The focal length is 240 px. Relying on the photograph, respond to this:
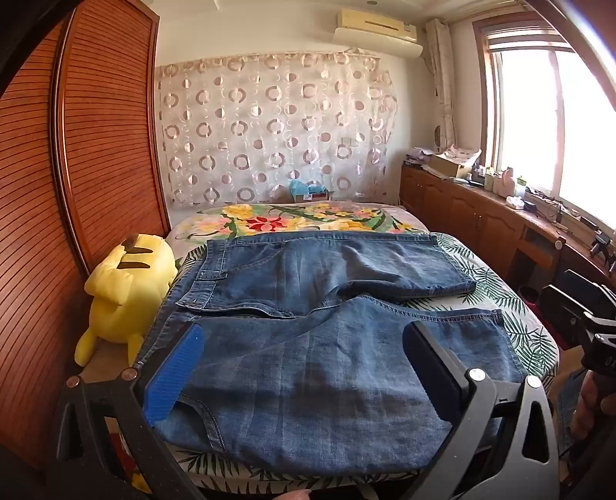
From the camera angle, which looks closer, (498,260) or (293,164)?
(498,260)

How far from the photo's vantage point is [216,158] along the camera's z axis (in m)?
1.94

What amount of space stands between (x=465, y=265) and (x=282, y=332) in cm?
42.1

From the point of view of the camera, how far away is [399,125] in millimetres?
1949

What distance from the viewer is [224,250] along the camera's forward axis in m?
0.50

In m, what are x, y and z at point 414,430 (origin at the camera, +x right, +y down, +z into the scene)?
(0.105, 0.163, 0.159)

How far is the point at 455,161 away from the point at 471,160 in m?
0.15

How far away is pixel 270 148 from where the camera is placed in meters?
1.98

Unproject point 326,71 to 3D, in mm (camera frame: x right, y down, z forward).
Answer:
(215, -1692, 1660)

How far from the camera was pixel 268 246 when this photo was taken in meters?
0.50

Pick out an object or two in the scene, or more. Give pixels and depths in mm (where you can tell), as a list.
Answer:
- bed (520, 319)
- yellow plush toy (127, 284): 470 mm
- jeans (308, 308)

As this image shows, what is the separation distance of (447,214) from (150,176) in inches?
81.20

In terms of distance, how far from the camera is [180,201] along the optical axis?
6.777 feet

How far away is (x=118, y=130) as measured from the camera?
667 mm

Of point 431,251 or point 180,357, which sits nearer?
point 180,357

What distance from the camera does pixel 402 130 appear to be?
6.478 feet

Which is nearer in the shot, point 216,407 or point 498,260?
point 216,407

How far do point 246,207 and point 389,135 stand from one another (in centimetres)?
156.4
